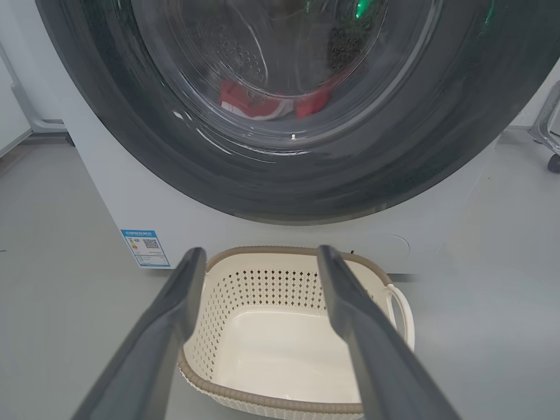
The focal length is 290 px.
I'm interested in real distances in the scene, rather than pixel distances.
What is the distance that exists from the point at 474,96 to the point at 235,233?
378 mm

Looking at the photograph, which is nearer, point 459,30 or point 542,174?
point 459,30

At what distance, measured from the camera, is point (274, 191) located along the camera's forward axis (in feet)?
1.28

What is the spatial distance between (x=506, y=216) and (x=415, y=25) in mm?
677

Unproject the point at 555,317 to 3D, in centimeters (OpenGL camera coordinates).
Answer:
(52.4, -20.4, -54.5)

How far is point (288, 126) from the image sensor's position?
1.329ft

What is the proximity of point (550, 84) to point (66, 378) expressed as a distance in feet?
4.82

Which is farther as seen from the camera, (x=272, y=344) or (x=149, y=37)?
(x=272, y=344)

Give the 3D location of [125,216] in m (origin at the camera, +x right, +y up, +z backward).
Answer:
(-0.275, -0.013, -0.488)

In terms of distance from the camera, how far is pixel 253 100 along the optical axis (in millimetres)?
421

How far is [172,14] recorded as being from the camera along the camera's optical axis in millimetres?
340

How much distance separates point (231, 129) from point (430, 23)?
9.99 inches

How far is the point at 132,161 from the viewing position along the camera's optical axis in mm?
417

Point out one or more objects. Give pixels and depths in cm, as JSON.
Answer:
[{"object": "washing machine", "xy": [117, 193], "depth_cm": 45.5}]

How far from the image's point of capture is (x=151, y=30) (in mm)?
328

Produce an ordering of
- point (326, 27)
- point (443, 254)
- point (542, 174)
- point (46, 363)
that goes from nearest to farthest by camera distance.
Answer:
point (326, 27), point (46, 363), point (443, 254), point (542, 174)

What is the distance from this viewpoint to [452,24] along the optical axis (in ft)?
0.95

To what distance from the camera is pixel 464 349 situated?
19.41 inches
